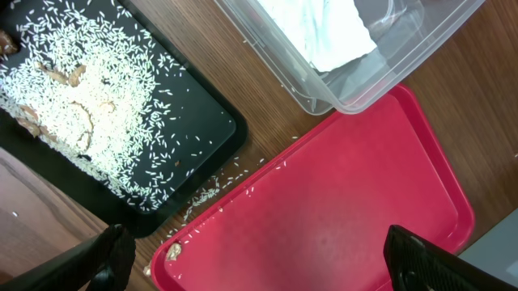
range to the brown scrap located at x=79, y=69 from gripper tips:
286 mm
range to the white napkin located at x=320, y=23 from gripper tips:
271 mm
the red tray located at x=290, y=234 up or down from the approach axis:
down
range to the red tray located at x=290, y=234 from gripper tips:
289 mm
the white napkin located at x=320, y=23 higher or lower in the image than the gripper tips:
higher
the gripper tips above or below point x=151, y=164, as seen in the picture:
below
